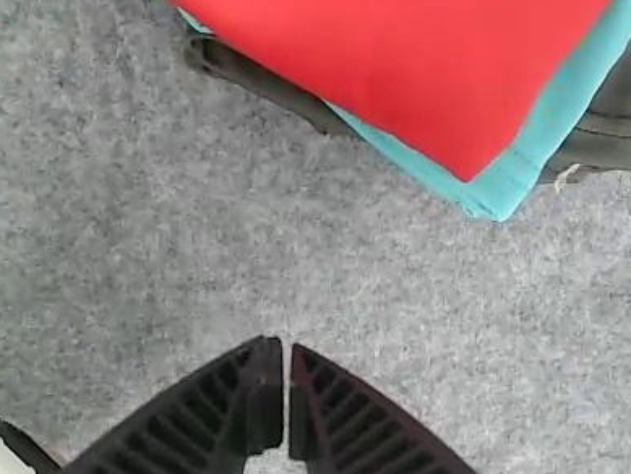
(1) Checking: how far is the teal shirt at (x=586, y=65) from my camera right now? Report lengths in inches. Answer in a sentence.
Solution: Along the camera's viewing axis, the teal shirt at (x=586, y=65) is 7.9 inches out.
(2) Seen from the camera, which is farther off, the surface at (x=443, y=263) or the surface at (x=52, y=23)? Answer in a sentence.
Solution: Comparing the surface at (x=443, y=263) with the surface at (x=52, y=23), the object at greater depth is the surface at (x=443, y=263).
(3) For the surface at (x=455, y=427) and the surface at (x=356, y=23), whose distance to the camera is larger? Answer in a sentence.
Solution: Checking the surface at (x=455, y=427) against the surface at (x=356, y=23), the farther from the camera turns out to be the surface at (x=455, y=427).
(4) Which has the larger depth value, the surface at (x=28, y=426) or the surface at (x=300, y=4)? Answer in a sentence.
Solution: Between the surface at (x=28, y=426) and the surface at (x=300, y=4), the object deeper in the scene is the surface at (x=28, y=426).
